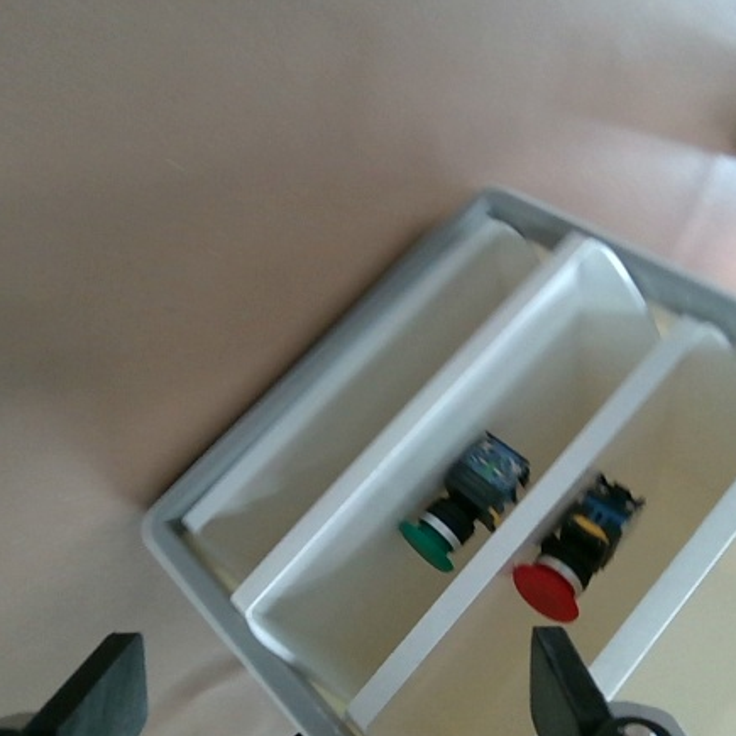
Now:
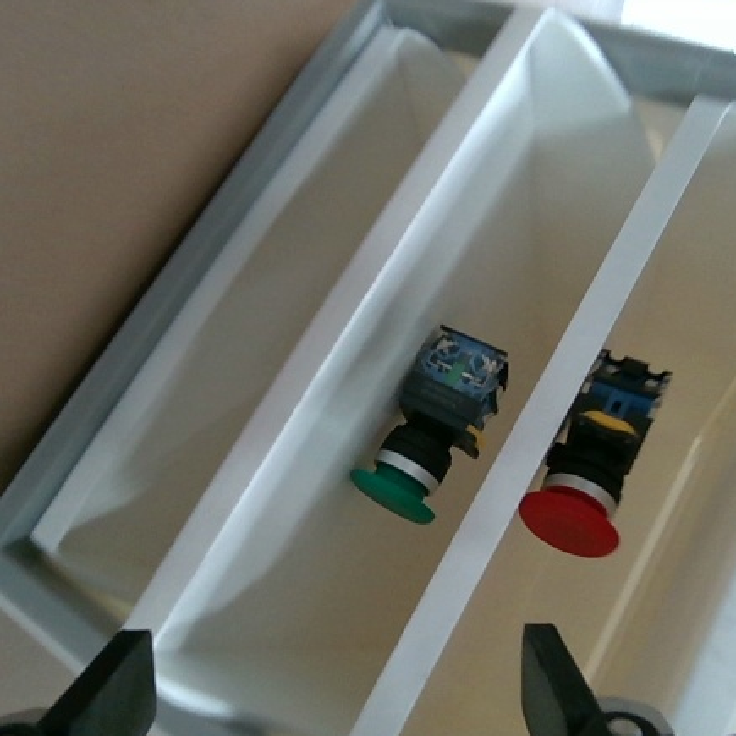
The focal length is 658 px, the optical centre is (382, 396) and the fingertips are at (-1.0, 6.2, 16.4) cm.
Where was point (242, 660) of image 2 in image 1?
[301, 634]
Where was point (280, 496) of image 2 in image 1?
[349, 529]
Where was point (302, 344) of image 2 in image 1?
[387, 431]
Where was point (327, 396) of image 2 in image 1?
[395, 469]
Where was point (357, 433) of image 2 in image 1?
[410, 497]
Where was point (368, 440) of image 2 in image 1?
[417, 503]
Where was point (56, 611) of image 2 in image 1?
[193, 569]
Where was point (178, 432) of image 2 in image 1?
[290, 471]
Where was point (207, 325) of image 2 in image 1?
[326, 402]
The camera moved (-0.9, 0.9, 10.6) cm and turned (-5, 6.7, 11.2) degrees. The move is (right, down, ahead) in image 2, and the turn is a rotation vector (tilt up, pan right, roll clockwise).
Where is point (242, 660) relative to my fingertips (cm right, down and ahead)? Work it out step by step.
In image 1: (301, 634)
Lens distortion: small
Corrected for the turn = (301, 634) rotated by (5, -6.7, -11.2) degrees = (268, 593)
Shift in y = 593 - 660 = -67 px
Pixels from centre = 593 - 396 = 197 px
Depth = (focal length * move down - pixels from centre * move ahead) / shift = (658 * 0.9 - 197 * 10.6) / (-67) = (592.2 - 2088.2) / (-67) = -1496 / (-67) = 22.3 cm
Right of the camera = (x - centre x) * depth / focal length = (242 - 382) * 22.3 / 658 = -4.7 cm
Down from the camera = (y - centre y) * depth / focal length = (660 - 396) * 22.3 / 658 = 8.9 cm
Offset = (right, down, depth) - fingertips = (-4.7, 8.9, 22.3) - (-1.0, 6.2, 16.4) = (-3.7, 2.7, 5.9) cm
Would closing now pinch that exact spot? no
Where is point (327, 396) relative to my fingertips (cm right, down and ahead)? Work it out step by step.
In image 1: (395, 469)
Lens distortion: small
Corrected for the turn = (395, 469) rotated by (5, -6.7, -11.2) degrees = (327, 415)
Shift in y = 415 - 396 = 19 px
Pixels from centre = 415 - 396 = 19 px
Depth = (focal length * move down - pixels from centre * move ahead) / shift = (658 * 0.9 - 19 * 10.6) / 19 = (592.2 - 201.4) / 19 = 390.8 / 19 = 20.6 cm
Right of the camera = (x - centre x) * depth / focal length = (327 - 382) * 20.6 / 658 = -1.7 cm
Down from the camera = (y - centre y) * depth / focal length = (396 - 396) * 20.6 / 658 = 0.0 cm
Offset = (right, down, depth) - fingertips = (-1.7, 0.0, 20.6) - (-1.0, 6.2, 16.4) = (-0.7, -6.2, 4.2) cm
Would closing now pinch that exact spot? no
